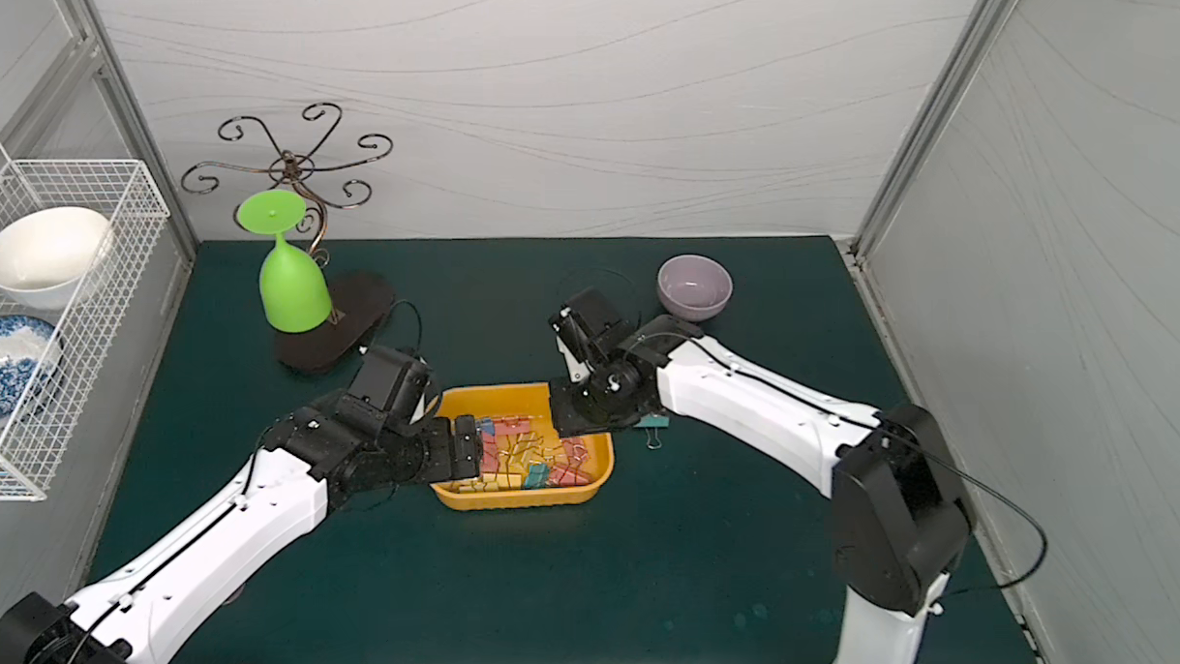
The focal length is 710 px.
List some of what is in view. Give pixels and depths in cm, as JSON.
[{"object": "purple ceramic bowl", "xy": [693, 286], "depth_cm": 114.9}, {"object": "green plastic wine glass", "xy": [296, 295], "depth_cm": 87.0}, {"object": "black metal cup stand", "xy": [359, 301], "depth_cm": 113.9}]
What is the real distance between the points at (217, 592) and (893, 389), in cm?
99.1
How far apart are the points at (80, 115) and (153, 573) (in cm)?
77.0
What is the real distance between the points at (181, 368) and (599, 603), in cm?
69.6
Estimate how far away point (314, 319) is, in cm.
89.4
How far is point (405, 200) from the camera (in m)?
1.166
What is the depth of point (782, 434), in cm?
54.7
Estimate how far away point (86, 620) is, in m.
0.421
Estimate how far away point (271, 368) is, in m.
1.080
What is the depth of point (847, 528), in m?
0.504
